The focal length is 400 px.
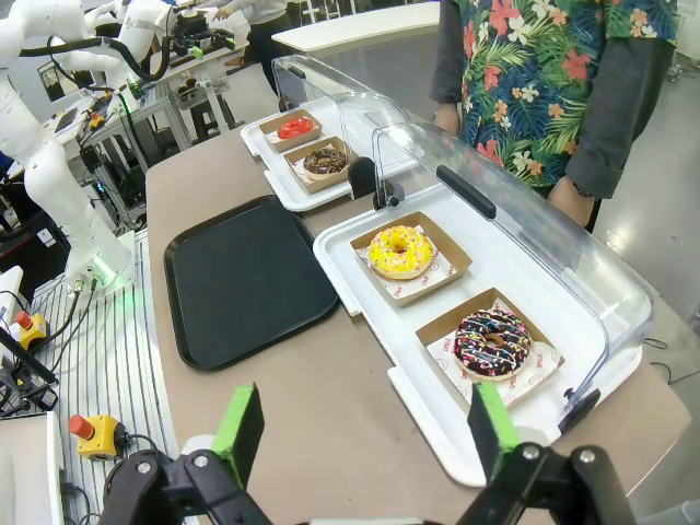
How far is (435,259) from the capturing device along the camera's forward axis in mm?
575

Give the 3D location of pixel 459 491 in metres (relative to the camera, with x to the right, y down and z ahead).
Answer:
(0.116, 0.235, 0.364)

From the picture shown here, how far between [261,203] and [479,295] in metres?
0.474

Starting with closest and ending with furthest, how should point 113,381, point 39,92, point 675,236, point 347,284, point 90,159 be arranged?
point 347,284
point 113,381
point 675,236
point 90,159
point 39,92

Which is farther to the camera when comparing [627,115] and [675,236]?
[675,236]

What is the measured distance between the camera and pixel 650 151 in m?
1.949

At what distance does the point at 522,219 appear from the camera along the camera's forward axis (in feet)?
1.177

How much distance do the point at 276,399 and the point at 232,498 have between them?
1.378 ft

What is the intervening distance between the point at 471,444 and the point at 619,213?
1828mm

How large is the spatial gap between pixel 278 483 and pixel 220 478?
37.3 cm

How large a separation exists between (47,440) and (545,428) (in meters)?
0.845

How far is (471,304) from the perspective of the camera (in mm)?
490

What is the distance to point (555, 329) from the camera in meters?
0.467

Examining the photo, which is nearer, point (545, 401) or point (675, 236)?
point (545, 401)

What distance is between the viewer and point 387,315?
533 millimetres

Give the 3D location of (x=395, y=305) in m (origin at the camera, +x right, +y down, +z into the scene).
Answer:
(0.062, 0.049, 0.542)

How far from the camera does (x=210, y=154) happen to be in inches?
38.50

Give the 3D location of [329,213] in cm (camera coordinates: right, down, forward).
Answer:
(-3.8, -10.2, 70.9)

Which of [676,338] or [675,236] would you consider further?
[675,236]

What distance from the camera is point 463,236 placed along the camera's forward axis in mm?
610

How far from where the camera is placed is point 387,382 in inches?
18.56

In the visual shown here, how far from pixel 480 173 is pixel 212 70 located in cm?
228.3

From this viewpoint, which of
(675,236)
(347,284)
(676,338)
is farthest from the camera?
(675,236)
